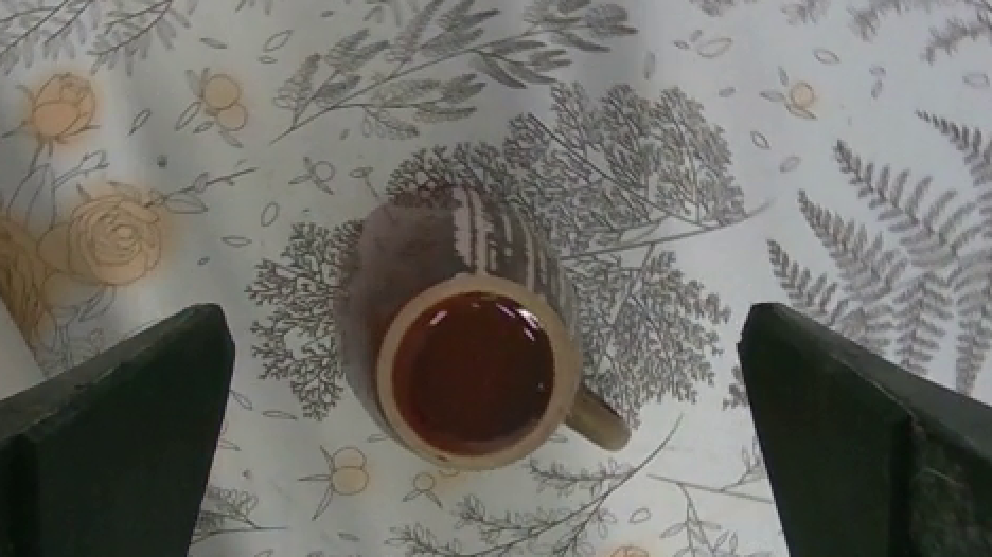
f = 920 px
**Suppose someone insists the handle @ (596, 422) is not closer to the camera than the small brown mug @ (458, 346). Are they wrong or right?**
Right.

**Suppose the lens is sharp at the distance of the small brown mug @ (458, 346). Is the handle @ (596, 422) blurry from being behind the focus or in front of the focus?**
Behind the focus.

